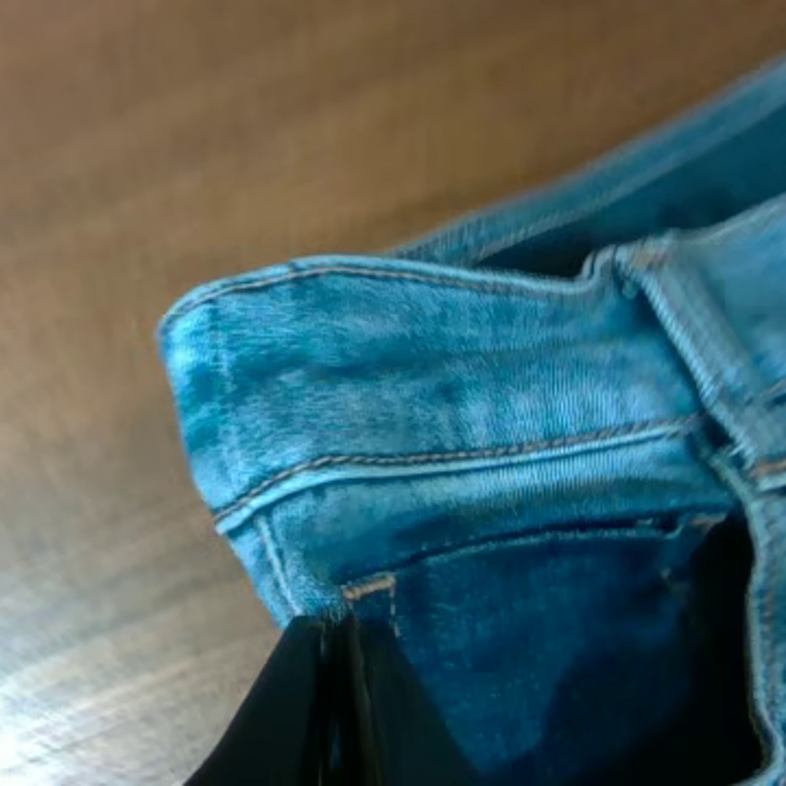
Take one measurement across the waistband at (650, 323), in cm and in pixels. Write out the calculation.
Physical size: about 6.9 cm
Edges: (589, 176), (694, 428)
Apparent size = sqrt((694 - 589)^2 + (428 - 176)^2) = 273 px
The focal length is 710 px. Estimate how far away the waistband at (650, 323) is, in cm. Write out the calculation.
Distance from the camera = focal length * physical size / apparent size = 710 * 6.9 / 273 = 17.9 cm
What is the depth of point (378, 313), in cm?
17.3
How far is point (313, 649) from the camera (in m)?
0.079
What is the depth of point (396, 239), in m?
0.194
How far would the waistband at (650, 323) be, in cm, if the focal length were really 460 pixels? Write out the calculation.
Distance from the camera = focal length * physical size / apparent size = 460 * 6.9 / 273 = 11.6 cm
